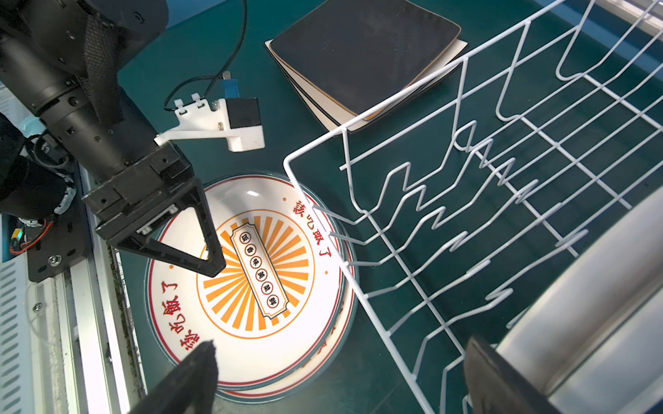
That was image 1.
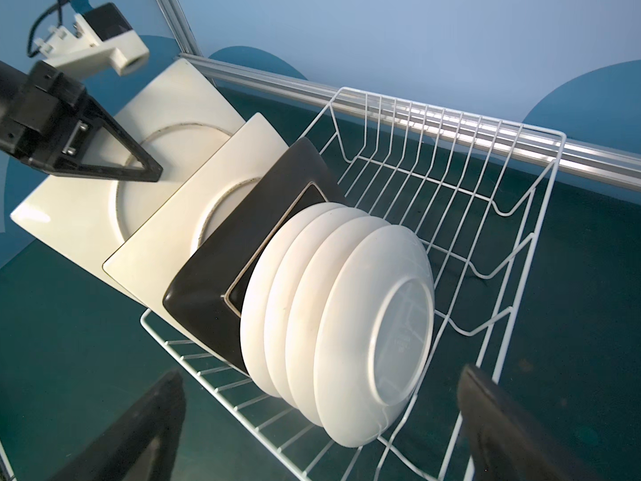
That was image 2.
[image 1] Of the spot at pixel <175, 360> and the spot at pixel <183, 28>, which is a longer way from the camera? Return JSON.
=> {"result": "spot at pixel <183, 28>"}
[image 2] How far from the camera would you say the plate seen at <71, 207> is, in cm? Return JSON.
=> {"result_cm": 24.7}
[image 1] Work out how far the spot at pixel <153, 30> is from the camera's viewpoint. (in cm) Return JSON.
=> {"result_cm": 18.0}
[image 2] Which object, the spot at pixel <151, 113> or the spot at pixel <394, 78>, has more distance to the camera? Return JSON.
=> {"result": "spot at pixel <394, 78>"}
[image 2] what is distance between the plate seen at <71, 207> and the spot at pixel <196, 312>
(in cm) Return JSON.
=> {"result_cm": 13.6}
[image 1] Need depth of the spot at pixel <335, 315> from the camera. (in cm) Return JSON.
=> {"result_cm": 27.9}
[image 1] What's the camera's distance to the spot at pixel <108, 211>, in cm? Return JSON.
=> {"result_cm": 19.7}
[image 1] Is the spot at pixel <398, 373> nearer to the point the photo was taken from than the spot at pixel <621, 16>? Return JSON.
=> {"result": true}
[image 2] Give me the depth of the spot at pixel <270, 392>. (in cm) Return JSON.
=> {"result_cm": 29.5}
